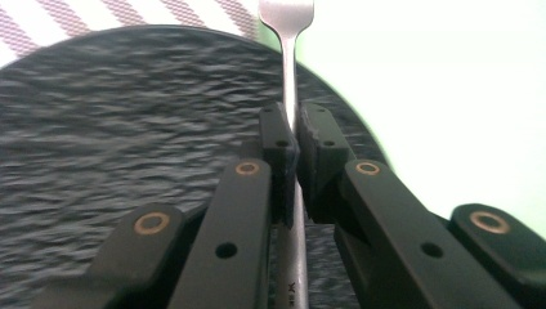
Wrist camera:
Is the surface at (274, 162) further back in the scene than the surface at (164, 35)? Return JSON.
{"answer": false}
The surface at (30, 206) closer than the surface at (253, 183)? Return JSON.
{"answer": false}
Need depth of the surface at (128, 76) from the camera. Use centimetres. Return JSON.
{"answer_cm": 11.7}
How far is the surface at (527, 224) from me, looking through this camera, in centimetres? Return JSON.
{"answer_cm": 16.8}
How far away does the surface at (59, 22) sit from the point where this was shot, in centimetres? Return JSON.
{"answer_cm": 13.1}
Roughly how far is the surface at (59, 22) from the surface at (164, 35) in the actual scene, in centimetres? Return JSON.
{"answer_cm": 5.7}
